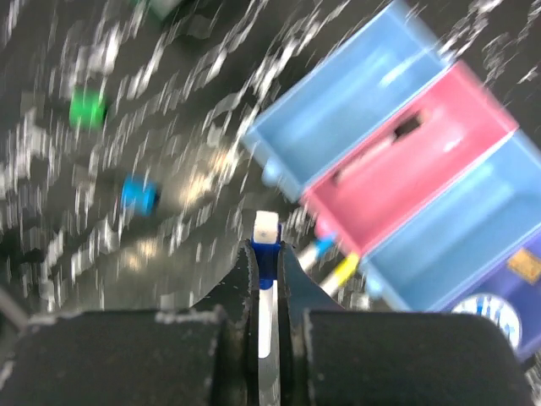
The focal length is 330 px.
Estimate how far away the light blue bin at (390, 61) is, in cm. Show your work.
Actual size ≈ 22.5 cm
Opposite edges: (264, 169), (427, 28)
Apparent size = √((427 - 264)² + (169 - 28)²) = 216 px
Depth = focal length · actual size / apparent size = 330 · 22.5 / 216 = 34.4 cm
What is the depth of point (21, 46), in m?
0.39
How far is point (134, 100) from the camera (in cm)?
37.9
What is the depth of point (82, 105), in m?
0.37
